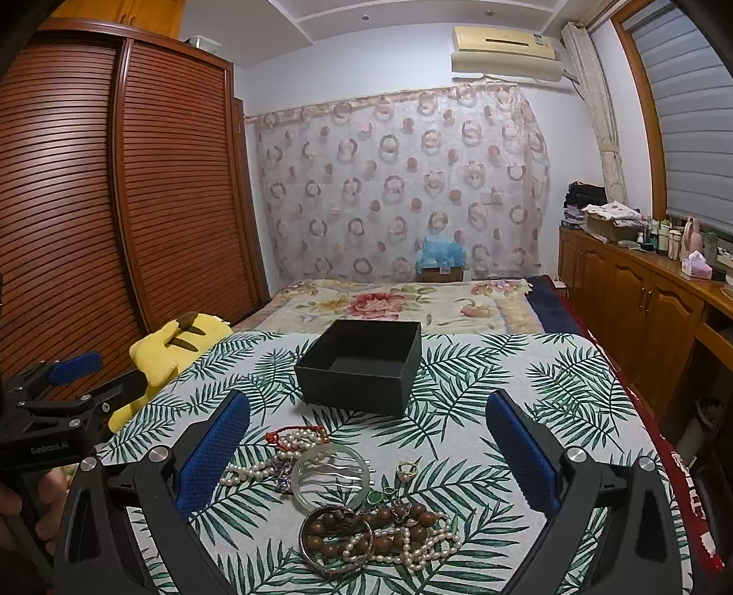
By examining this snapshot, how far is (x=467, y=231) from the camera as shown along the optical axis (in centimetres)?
207.7

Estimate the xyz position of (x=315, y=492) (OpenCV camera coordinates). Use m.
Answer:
(-0.047, 0.176, 0.217)

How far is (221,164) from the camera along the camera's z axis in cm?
119.0

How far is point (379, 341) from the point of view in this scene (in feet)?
1.346

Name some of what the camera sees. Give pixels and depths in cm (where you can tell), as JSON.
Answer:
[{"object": "pale glassy bangle", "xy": [330, 478]}, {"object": "red bead bracelet", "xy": [295, 435]}, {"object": "small gold ring", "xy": [406, 469]}, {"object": "table", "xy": [535, 362], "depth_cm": 34.8}, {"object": "white pearl strand", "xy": [250, 470]}, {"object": "metal bangle", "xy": [335, 541]}]

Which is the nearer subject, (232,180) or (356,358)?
(356,358)

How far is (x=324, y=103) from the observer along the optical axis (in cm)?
192.1

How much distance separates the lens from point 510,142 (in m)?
1.739

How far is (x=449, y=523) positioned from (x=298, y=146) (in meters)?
2.445

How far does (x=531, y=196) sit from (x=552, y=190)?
210 millimetres

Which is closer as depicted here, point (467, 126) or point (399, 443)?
point (399, 443)

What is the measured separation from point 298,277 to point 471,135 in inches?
71.99

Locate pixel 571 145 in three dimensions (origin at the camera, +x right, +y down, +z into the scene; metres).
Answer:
(1.576, -1.209, 1.598)

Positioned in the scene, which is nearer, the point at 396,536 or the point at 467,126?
the point at 396,536

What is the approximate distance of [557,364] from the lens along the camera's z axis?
1.096ft

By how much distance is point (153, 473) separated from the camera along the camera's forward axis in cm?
5.2

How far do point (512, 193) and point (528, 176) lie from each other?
19.5 centimetres

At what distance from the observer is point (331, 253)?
2344 mm
